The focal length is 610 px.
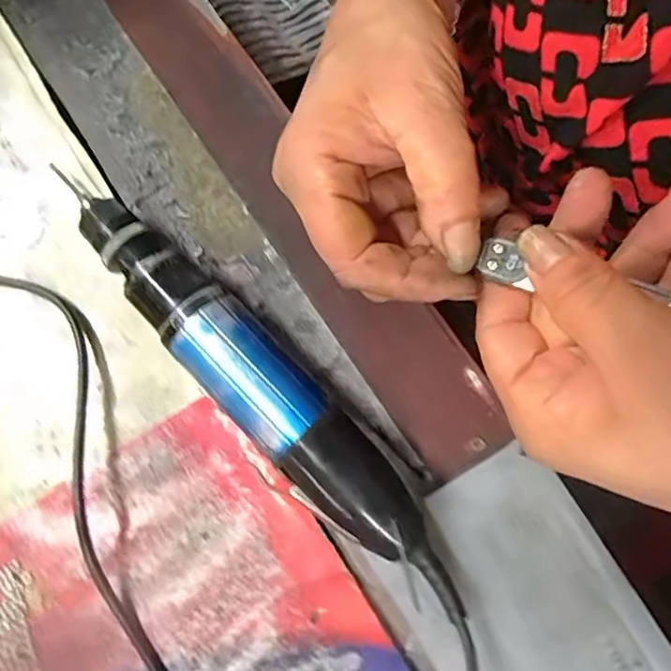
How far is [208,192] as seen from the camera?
1.050 feet

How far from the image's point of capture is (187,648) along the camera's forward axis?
0.28m

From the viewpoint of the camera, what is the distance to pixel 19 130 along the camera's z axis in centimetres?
32.1

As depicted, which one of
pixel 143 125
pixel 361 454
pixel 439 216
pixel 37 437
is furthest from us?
pixel 143 125

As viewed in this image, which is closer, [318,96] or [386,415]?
[318,96]

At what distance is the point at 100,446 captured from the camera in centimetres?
29.1

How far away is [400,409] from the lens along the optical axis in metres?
0.30

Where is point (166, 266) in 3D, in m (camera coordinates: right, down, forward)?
(-0.077, -0.031, 0.276)

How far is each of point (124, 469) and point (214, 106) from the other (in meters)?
0.19

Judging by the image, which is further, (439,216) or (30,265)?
(30,265)

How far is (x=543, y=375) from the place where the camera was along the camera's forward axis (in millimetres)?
194

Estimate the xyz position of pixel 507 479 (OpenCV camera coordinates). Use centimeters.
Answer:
(8.0, 6.7, 28.3)

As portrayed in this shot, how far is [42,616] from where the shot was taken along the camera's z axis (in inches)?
10.90

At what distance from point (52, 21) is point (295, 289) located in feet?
0.67

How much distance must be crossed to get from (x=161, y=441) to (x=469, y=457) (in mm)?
148

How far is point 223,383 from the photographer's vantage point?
0.26m

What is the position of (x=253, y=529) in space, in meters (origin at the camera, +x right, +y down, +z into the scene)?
(-0.039, 0.091, 0.286)

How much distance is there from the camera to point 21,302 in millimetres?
303

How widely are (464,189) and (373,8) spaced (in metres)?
0.07

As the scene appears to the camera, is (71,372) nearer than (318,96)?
No

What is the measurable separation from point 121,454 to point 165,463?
0.071ft

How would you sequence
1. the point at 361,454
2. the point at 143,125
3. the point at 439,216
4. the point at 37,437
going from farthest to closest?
the point at 143,125
the point at 37,437
the point at 361,454
the point at 439,216

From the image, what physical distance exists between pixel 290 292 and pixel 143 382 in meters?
0.09
